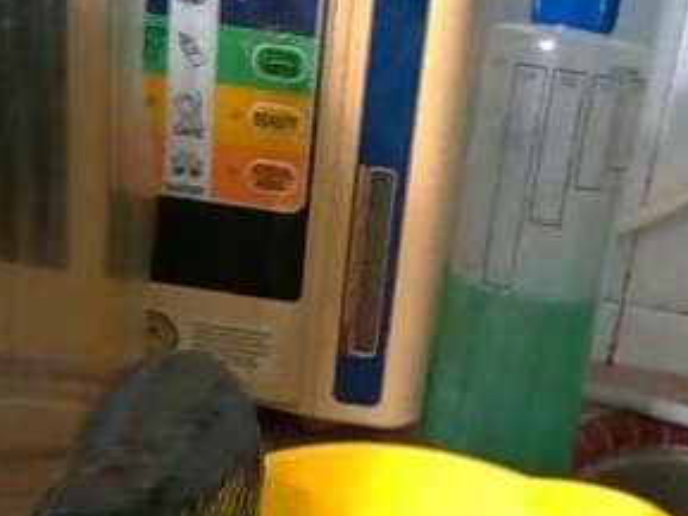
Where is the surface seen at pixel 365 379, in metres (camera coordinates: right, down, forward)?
(0.009, 0.046, 0.362)

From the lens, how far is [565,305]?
0.344 meters

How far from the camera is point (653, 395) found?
468 millimetres

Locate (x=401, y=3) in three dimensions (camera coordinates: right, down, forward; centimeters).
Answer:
(2.0, -8.3, 33.0)

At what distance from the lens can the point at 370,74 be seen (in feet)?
1.105

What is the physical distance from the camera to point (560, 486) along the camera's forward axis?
0.257 metres

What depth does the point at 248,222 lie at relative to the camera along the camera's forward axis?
1.159ft

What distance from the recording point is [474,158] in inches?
13.52

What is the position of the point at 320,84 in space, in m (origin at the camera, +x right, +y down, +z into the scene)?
(-0.007, -0.058, 0.339)

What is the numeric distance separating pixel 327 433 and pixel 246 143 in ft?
0.378

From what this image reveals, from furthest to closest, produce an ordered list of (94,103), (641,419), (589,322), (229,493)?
(641,419), (589,322), (94,103), (229,493)

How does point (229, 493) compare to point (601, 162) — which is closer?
point (229, 493)

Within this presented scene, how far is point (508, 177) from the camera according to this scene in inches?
13.31

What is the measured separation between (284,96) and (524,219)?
0.304 feet

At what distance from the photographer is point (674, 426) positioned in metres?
0.460

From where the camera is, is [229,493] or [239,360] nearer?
[229,493]

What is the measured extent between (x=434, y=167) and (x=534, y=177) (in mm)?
35

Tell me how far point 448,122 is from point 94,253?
4.97 inches

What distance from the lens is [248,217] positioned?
0.353m

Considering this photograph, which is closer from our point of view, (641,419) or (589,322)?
(589,322)

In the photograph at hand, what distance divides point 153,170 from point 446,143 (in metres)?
0.103

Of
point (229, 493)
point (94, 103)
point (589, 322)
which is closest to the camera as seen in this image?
point (229, 493)

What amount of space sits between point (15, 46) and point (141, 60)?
0.047m
